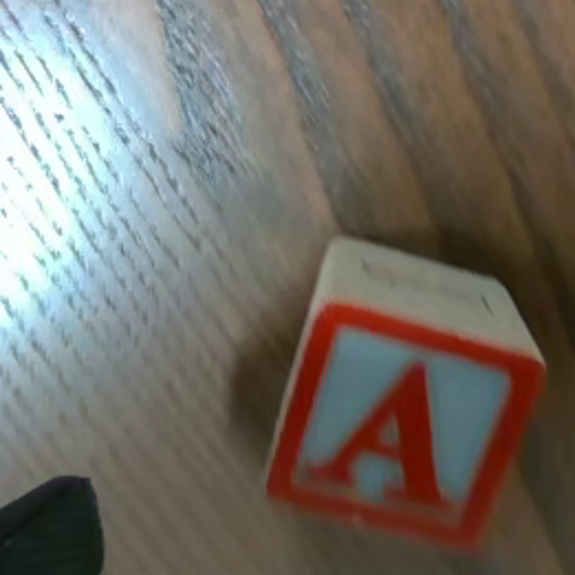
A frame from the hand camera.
**Question:** Would a 1.5 centimetres slot accommodate the block at pixel 417,371 widthwise?
**Answer:** No

**Question:** Please report the distance between the lens and the block at pixel 417,371. No need to be exact. Say it as you would aloud.
**Answer:** Nine centimetres

